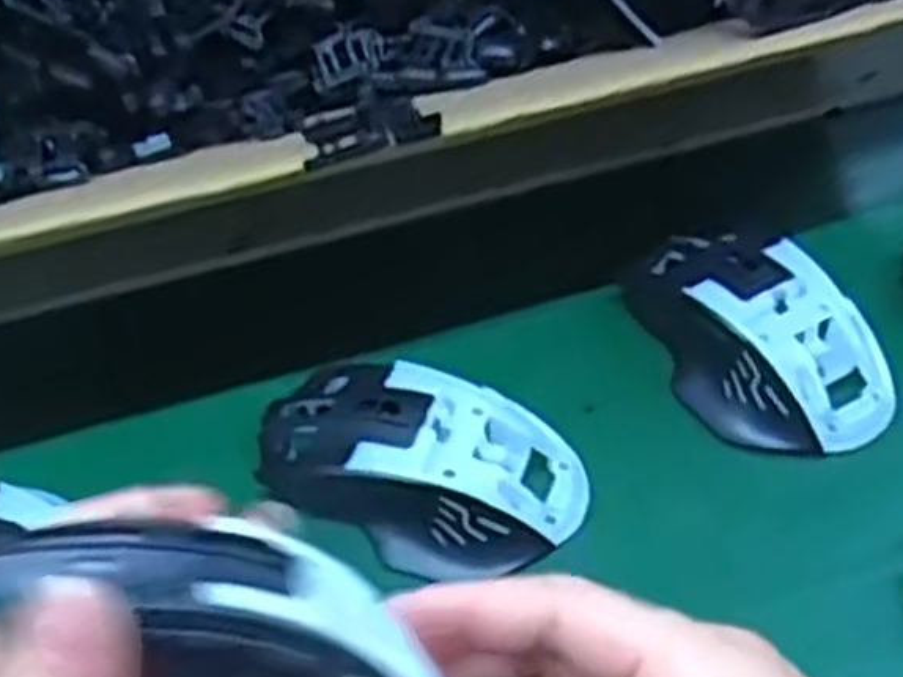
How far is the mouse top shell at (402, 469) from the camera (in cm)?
40.2
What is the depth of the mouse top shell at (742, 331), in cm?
43.4
